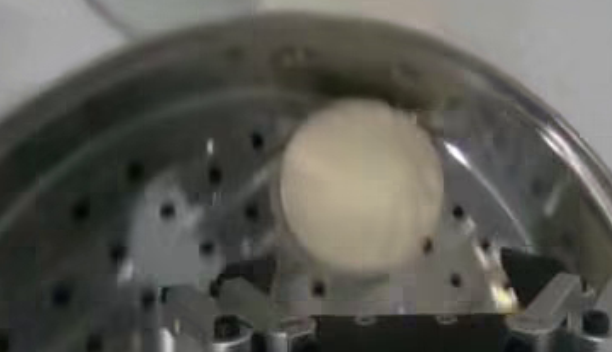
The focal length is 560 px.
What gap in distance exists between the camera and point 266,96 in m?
0.261

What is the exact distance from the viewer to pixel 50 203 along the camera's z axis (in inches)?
9.08

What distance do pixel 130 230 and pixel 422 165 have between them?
0.125 meters

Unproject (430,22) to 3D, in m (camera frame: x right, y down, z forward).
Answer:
(0.054, -0.065, 0.232)

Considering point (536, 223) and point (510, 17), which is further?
point (510, 17)

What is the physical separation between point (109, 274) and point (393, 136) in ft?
0.421

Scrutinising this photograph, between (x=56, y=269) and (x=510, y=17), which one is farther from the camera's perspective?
(x=510, y=17)

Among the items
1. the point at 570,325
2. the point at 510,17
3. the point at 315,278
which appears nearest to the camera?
the point at 570,325

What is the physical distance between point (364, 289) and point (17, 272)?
0.464 ft

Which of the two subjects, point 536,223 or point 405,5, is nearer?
point 405,5

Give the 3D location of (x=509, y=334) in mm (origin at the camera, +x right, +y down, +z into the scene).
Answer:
(58, 44, 156)

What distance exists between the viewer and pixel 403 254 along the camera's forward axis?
24.2 cm

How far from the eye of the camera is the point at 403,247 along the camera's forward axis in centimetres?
24.0

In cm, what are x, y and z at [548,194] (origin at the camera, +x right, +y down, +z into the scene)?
(11.1, 0.9, 24.7)

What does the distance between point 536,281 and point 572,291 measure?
16 mm

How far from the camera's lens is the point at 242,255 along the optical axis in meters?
0.255

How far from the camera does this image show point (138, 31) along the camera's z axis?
1.349ft

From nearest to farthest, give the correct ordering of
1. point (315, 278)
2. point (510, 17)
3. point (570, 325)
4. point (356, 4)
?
point (570, 325), point (356, 4), point (315, 278), point (510, 17)

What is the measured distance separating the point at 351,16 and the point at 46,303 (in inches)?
6.30

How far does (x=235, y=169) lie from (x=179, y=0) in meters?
0.214

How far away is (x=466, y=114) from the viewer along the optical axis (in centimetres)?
24.3

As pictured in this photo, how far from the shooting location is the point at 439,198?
24.0 centimetres

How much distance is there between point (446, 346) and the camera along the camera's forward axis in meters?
0.155
